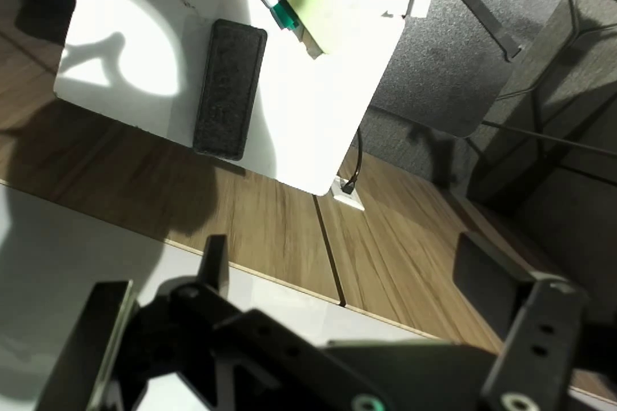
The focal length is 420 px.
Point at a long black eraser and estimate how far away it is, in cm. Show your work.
Pixel: (237, 44)
Endpoints: (214, 155), (241, 24)
Size in pixels = √((241 − 214)² + (155 − 24)²) = 134 px
True size ≈ 12.6 cm
Distance = focal length × true size ÷ size in pixels = 420 × 12.6 ÷ 134 = 39.5 cm
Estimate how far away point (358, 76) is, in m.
0.41
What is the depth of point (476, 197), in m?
1.43
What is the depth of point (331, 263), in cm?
68.4
